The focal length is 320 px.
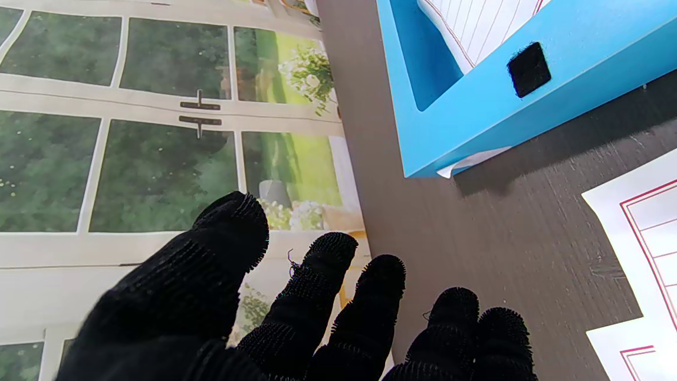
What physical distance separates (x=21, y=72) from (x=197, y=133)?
0.268m

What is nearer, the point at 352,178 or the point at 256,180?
the point at 256,180

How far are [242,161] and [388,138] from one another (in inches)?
9.51

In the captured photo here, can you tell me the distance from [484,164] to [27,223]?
53.0cm

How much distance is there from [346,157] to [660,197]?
46.9 cm

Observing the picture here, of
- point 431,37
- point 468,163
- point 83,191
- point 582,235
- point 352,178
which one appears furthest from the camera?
point 352,178

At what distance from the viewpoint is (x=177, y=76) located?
566 millimetres

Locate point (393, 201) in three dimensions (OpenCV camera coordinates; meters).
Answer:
(0.078, 0.016, 0.466)

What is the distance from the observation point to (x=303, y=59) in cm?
71.2

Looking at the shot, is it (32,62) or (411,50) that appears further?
(32,62)

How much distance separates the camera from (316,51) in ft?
2.425

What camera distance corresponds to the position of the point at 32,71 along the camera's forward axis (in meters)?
0.463

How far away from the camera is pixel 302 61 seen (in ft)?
2.318

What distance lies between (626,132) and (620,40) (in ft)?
0.237

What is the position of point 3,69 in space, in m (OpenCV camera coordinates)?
(-0.501, -0.181, 0.445)

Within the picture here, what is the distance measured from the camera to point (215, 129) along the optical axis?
54.5 centimetres

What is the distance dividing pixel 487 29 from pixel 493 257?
0.198m

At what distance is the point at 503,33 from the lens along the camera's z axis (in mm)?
268

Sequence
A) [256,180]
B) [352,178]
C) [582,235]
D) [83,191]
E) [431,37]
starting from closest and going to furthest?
[582,235]
[431,37]
[83,191]
[256,180]
[352,178]

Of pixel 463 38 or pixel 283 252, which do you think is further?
pixel 283 252

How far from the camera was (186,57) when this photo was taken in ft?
1.948

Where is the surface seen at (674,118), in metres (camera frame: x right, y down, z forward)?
(0.177, -0.038, 0.180)

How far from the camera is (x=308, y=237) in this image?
1.672 ft
